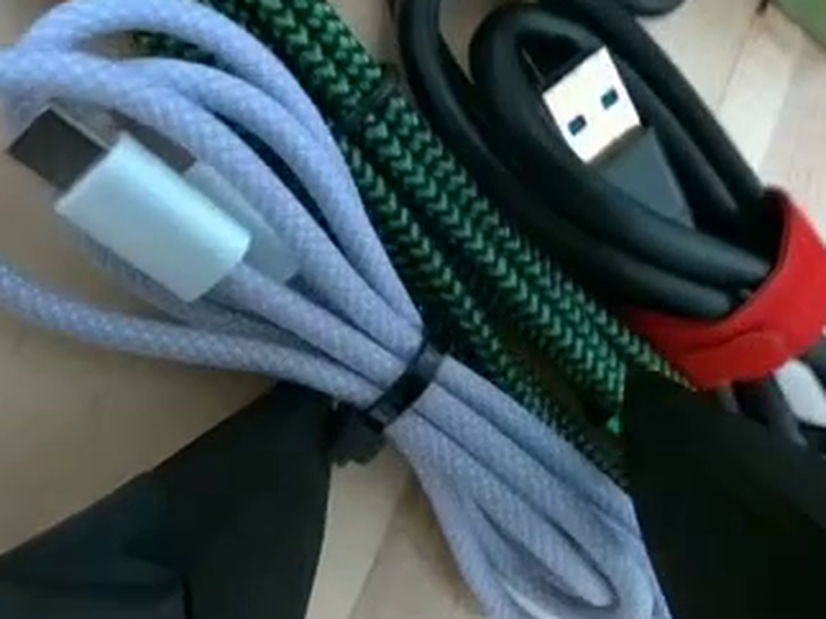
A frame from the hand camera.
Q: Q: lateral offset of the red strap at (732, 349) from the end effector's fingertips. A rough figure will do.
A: Right by 0.03 m
